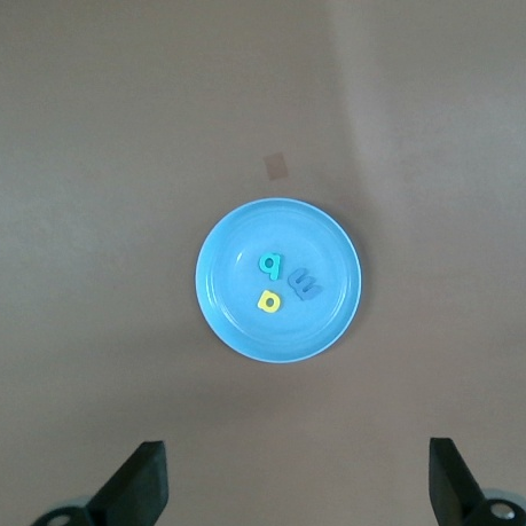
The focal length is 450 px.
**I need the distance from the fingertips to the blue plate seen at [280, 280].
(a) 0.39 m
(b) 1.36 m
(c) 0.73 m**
a

